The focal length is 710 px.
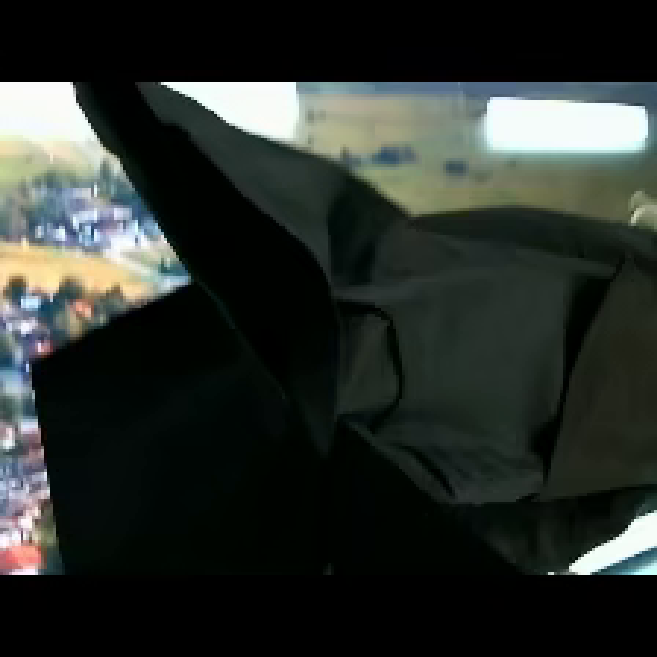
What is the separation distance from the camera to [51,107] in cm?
33.8

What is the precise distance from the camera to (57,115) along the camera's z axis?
33.9cm
